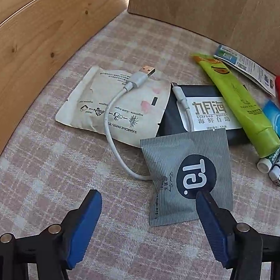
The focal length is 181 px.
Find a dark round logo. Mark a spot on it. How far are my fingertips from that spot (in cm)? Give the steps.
Where the fingertips would meet: at (149, 192), depth ≈ 13.1 cm
Dark round logo: at (189, 173), depth ≈ 14.1 cm
Ahead = object depth - fingertip depth = 14.1 - 13.1 = 1.0 cm
Right of the fingertips ≈ 3.2 cm
Down from the fingertips ≈ -1.2 cm
Straight-line distance = sqrt(ahead^2 + right^2 + down^2) = sqrt(1.0^2 + 3.2^2 + (-1.2)^2) = 3.6 cm
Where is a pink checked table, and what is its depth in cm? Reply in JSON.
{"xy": [41, 168], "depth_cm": 13.6}
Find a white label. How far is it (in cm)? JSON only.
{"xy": [207, 115], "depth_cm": 16.5}
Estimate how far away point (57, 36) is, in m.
0.151
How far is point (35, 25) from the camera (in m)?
0.120
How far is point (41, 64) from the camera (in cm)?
14.8
